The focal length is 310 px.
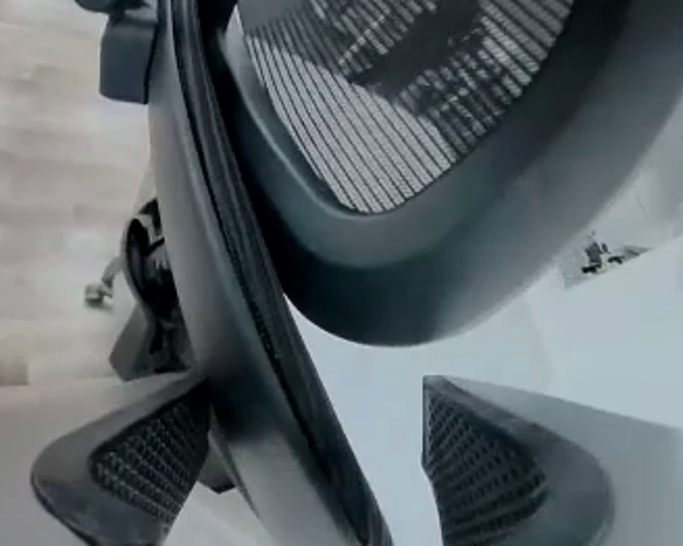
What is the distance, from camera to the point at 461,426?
74 mm

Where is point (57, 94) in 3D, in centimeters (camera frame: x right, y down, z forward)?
(-109.0, -64.6, 79.5)

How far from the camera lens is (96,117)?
0.919 metres

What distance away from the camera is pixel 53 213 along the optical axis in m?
0.741

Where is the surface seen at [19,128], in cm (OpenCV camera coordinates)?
(-110.7, -45.5, 68.2)

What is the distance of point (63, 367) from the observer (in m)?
0.661

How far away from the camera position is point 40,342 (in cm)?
63.1

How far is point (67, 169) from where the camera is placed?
2.635 ft

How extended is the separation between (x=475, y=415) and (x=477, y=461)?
0.037 feet

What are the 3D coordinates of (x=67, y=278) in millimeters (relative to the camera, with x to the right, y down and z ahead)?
(-800, 46, 737)

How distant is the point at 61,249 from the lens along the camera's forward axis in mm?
743

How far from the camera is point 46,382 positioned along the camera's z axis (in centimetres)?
61.4

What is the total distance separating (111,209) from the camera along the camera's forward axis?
90.3 centimetres
